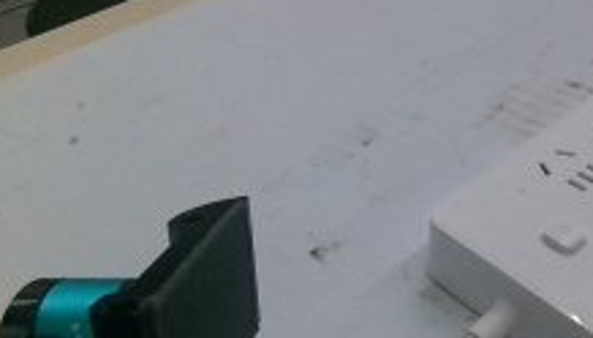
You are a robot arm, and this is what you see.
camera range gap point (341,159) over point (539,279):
110 millimetres.
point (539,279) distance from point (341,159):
129 millimetres.
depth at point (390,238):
241 millimetres.
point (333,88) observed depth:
336 millimetres.
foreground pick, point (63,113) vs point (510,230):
Point (510,230).
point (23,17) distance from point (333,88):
1889 millimetres.
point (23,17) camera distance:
1992 millimetres.
